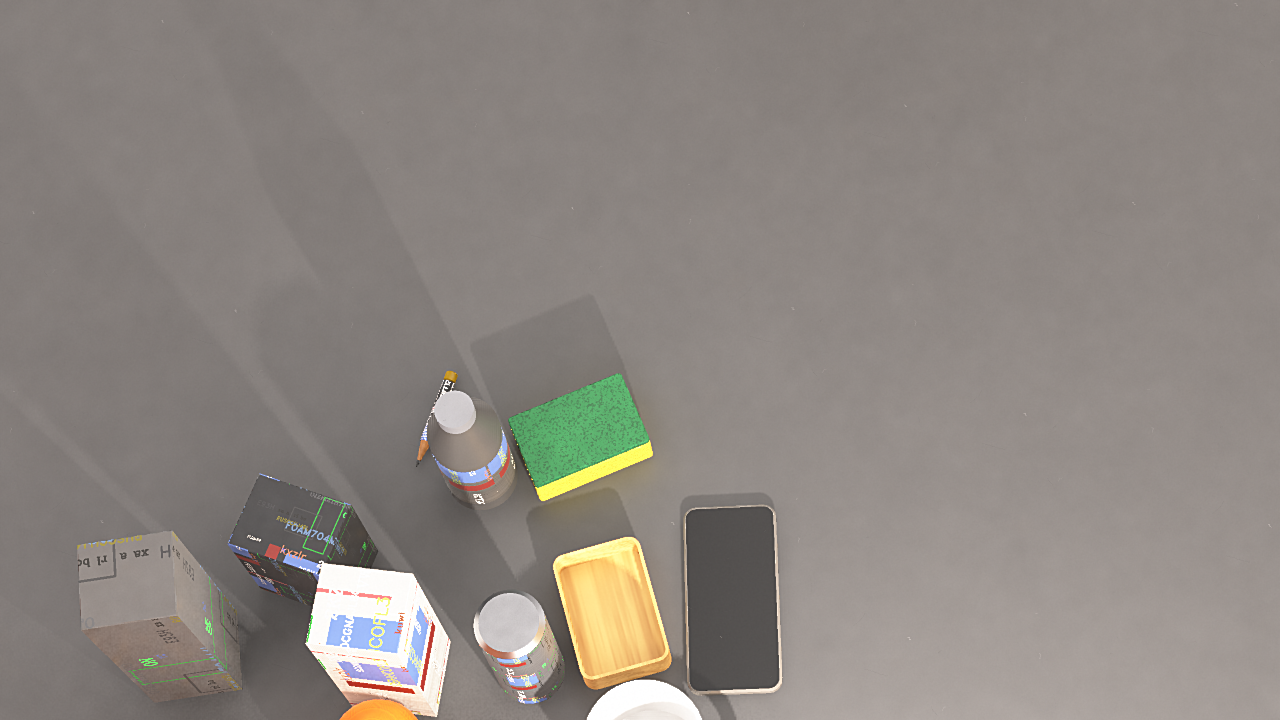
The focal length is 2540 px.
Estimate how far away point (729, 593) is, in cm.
197.9
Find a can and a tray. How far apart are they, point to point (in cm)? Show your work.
Can: pixel (519, 646), depth ≈ 184.7 cm
Tray: pixel (612, 613), depth ≈ 198.7 cm
Gap in the image plane ≈ 6.7 cm
Depth gap = 198.7 − 184.7 = 14.0 cm
Total distance = √(gap in the image plane² + depth gap²) = √(6.7² + 14.0²) = 15.5 cm
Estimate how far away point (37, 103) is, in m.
2.214
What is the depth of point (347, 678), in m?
1.897
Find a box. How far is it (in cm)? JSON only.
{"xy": [159, 616], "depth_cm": 180.9}
